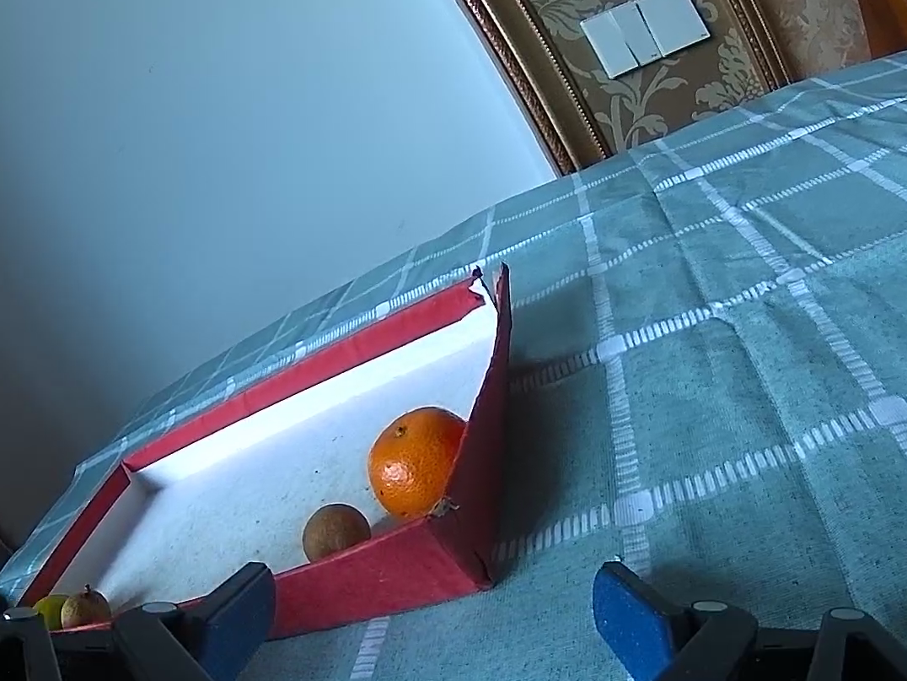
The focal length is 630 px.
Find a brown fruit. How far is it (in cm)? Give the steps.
Location: (336, 528)
Edges: (302, 540), (364, 515)
Apparent span = sqrt((364 - 302)**2 + (540 - 515)**2) = 67 px
Real span ~ 2.6 cm
Depth = focal length * real span / apparent span = 630 * 2.6 / 67 = 24.4 cm
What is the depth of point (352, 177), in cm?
85.3
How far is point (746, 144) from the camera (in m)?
0.408
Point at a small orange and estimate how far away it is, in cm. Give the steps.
Location: (410, 459)
Edges: (393, 514), (428, 407)
Apparent span = sqrt((428 - 393)**2 + (514 - 407)**2) = 113 px
Real span ~ 4.1 cm
Depth = focal length * real span / apparent span = 630 * 4.1 / 113 = 22.9 cm
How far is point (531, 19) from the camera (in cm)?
69.0
